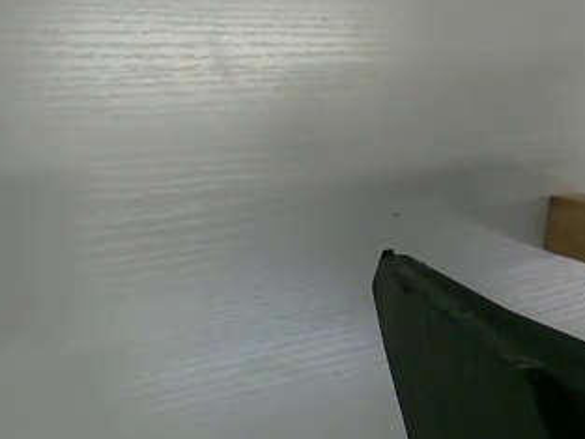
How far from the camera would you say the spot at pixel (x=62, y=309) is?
28.8 cm
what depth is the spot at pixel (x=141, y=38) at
28.1 cm
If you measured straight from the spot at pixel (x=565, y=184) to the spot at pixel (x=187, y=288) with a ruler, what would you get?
20.9 cm
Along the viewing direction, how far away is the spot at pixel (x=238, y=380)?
33.1 cm
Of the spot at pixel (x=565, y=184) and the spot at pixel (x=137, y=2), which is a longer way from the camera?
The spot at pixel (x=565, y=184)
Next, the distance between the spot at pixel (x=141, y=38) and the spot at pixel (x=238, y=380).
15.6 cm
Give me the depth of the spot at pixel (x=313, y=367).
34.8 cm
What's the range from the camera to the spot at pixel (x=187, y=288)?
31.1 cm
